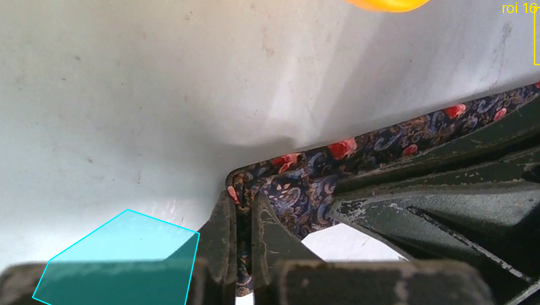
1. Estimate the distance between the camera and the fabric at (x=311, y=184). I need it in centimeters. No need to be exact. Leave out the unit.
17
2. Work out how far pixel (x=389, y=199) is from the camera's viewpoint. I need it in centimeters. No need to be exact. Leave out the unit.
14
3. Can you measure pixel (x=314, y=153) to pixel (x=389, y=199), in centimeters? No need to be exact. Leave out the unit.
4
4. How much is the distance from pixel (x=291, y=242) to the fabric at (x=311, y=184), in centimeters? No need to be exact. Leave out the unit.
8
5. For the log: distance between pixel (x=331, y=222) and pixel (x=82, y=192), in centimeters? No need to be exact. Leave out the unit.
12
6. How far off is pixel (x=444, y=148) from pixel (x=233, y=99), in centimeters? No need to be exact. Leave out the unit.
9
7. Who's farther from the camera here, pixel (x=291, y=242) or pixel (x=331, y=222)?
pixel (x=331, y=222)
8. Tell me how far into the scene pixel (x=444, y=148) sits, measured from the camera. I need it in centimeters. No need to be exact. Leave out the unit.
15
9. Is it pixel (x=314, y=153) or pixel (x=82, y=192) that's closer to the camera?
pixel (x=82, y=192)
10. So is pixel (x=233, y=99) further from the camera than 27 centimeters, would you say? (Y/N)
N
